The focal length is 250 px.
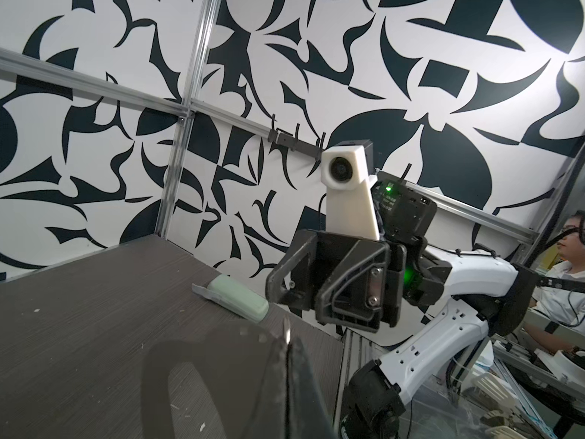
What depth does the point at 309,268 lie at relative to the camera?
215mm

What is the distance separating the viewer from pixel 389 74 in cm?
64.8

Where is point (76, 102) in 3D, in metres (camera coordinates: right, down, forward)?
(-0.482, -0.245, 0.536)

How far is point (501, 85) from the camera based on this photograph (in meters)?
0.587

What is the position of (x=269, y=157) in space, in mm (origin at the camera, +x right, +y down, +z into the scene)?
(-72, -184, 775)

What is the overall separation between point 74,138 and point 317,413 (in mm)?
746

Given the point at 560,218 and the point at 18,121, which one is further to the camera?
the point at 560,218

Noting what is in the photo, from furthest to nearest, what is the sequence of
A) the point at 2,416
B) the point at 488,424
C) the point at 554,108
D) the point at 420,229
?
the point at 488,424 > the point at 554,108 > the point at 2,416 > the point at 420,229

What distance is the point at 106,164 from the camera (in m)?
0.652

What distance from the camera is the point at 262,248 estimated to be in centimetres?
83.8

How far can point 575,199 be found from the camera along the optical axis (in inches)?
21.89

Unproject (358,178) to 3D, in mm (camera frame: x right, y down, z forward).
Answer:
(54, -31, 205)

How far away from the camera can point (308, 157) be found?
74.0cm

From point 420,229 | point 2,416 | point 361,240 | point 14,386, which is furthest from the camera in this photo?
point 14,386

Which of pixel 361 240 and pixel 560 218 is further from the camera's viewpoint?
pixel 560 218

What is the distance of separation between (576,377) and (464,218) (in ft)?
2.725

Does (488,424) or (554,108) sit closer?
(554,108)

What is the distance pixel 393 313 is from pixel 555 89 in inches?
27.68

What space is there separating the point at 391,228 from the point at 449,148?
49.0 centimetres

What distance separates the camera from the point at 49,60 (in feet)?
1.521

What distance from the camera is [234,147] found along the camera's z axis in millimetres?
806

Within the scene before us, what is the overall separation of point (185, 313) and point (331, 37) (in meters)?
0.774

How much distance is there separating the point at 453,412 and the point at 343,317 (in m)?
0.707
